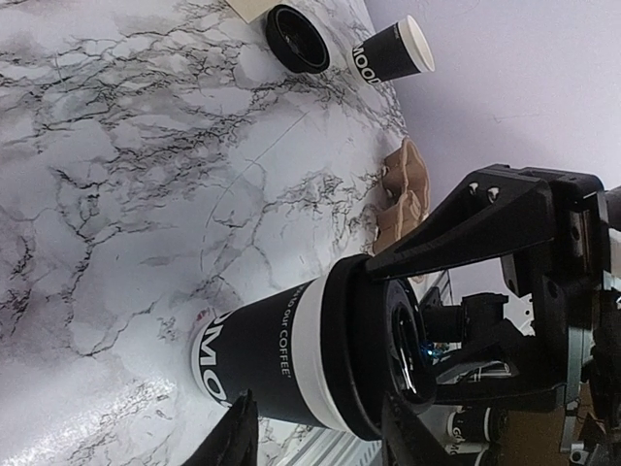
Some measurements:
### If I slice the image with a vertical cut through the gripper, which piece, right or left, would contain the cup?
right

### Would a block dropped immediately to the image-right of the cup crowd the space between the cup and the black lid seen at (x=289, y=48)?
no

